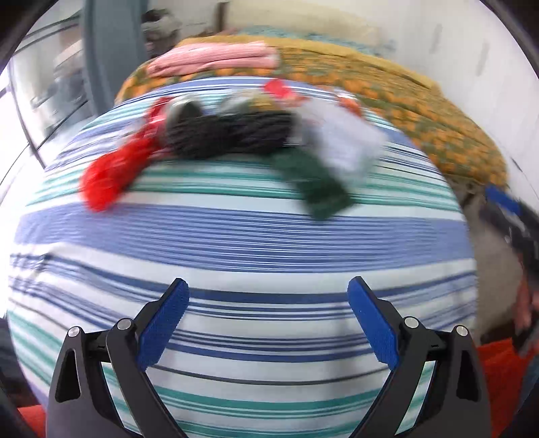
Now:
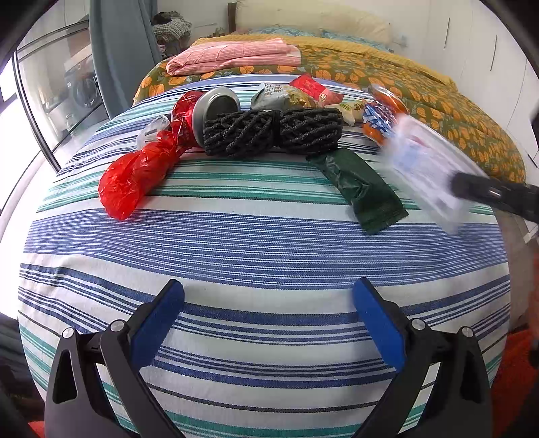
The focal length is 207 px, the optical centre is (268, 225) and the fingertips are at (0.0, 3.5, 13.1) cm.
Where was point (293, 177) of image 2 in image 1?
[249, 174]
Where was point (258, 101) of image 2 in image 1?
[224, 105]
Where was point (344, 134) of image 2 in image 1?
[301, 134]
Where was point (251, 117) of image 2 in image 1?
[210, 122]
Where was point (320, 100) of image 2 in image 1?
[284, 103]
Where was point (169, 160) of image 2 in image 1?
[142, 160]
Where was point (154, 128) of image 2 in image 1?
[129, 130]
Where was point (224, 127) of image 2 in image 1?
[187, 130]
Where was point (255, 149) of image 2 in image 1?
[215, 150]
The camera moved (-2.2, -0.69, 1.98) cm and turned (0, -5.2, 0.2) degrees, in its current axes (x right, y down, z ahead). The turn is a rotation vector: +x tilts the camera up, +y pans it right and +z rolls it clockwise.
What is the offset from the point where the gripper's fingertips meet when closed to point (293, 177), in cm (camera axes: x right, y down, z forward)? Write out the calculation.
In image 1: (249, 174)
Lens distortion: too large to triangulate
Estimated depth ~ 16.8 cm
Right of the camera = (x - centre x) * depth / focal length = (293 - 268) * 16.8 / 207 = 2.0 cm
Down from the camera = (y - centre y) * depth / focal length = (177 - 225) * 16.8 / 207 = -3.9 cm
Offset = (right, down, depth) - fingertips = (2.0, -3.9, 16.8) - (0.0, 3.5, 13.1) = (2.0, -7.4, 3.7) cm
If I closed now, would that point be between the fingertips? no
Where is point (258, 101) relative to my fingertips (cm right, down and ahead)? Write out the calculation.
In image 1: (224, 105)
Lens distortion: too large to triangulate
Estimated depth ~ 18.6 cm
Right of the camera ~ -1.0 cm
Down from the camera ~ -12.9 cm
Offset = (right, down, depth) - fingertips = (-1.0, -12.9, 18.6) - (0.0, 3.5, 13.1) = (-1.0, -16.4, 5.5) cm
If I closed now, would that point be between the fingertips? no
